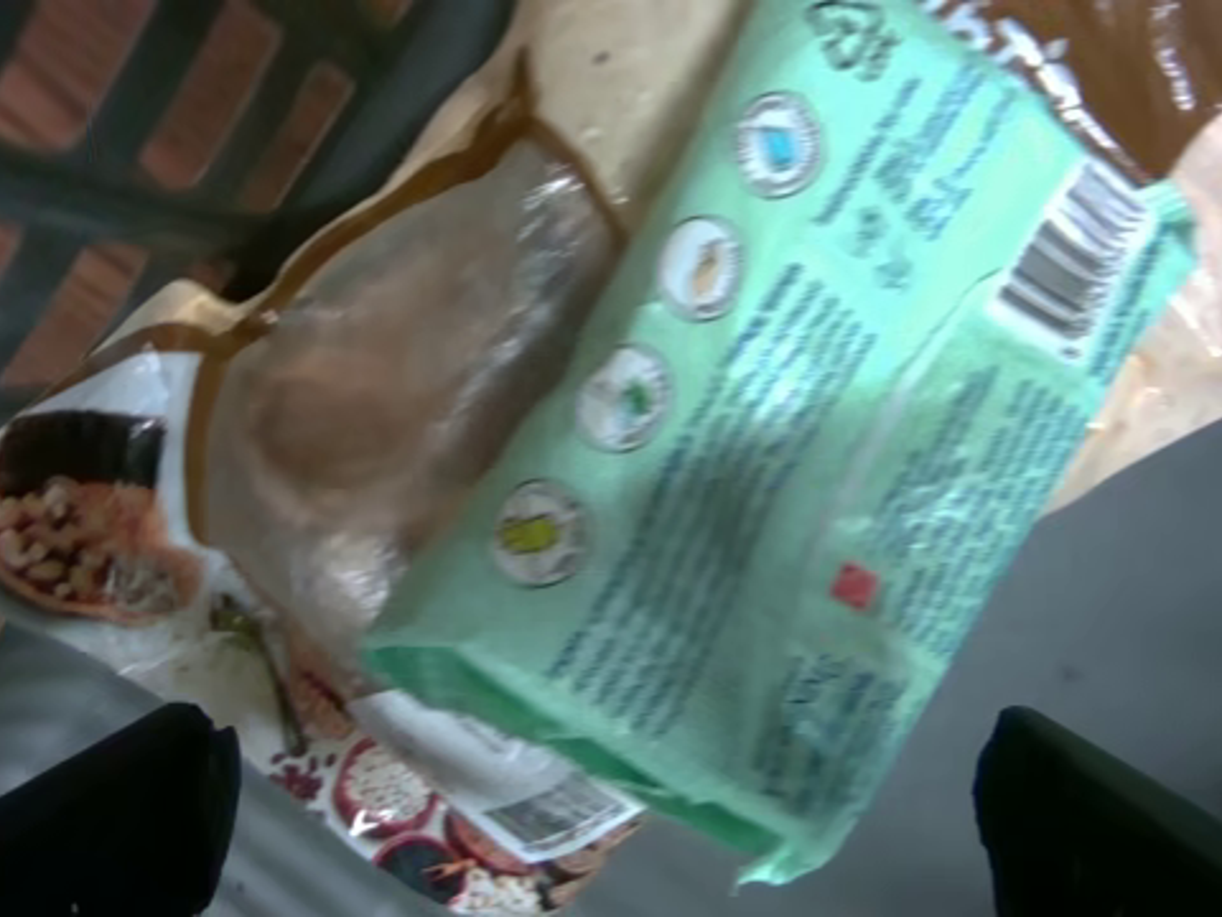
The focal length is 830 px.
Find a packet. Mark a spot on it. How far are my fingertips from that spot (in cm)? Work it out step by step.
Where the fingertips would meet: at (569, 754), depth ~ 9.5 cm
Packet: at (696, 594), depth ~ 10.4 cm
Ahead = object depth - fingertip depth = 10.4 - 9.5 = 0.9 cm
Right of the fingertips ~ 1.6 cm
Down from the fingertips ~ -1.7 cm
Straight-line distance = sqrt(ahead**2 + right**2 + down**2) = sqrt(0.9**2 + 1.6**2 + (-1.7)**2) = 2.5 cm
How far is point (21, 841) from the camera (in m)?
0.064
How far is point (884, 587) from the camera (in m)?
0.112
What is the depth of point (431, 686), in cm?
10.5
